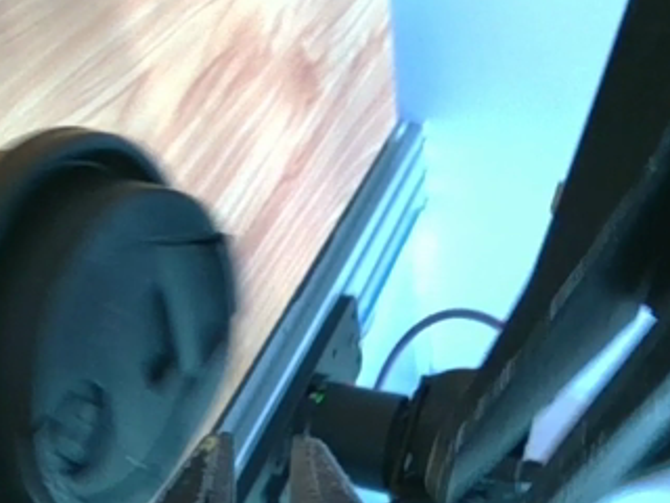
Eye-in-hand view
Prompt: Estimate how far from the lens point [472, 57] is.
Response: About 28.5 inches.

Prompt: How far is point [442, 198] from me, looking through this camera?
Response: About 32.2 inches.

Prompt: From the camera's point of view, is point [132, 15] or point [528, 219] farther away?
Response: Point [528, 219].

